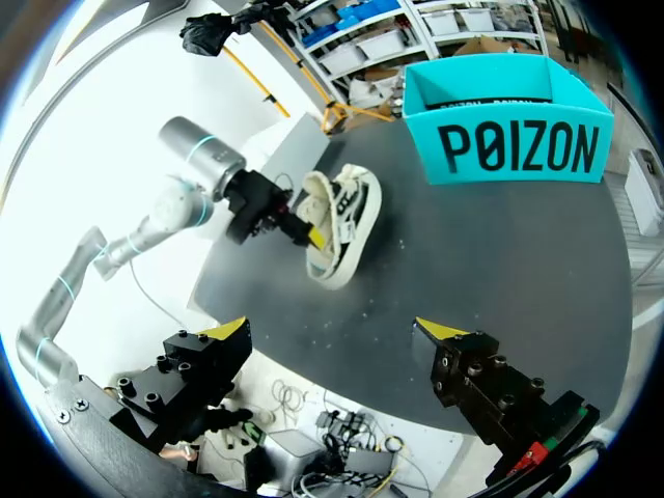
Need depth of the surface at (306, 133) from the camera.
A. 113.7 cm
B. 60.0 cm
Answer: B
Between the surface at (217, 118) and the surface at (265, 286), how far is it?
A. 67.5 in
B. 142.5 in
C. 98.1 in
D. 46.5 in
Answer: A
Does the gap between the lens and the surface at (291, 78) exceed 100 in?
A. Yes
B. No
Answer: B
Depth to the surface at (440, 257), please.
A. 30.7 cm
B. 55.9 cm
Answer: A
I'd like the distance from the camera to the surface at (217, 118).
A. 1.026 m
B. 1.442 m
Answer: B
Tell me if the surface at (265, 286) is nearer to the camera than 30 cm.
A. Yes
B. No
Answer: B
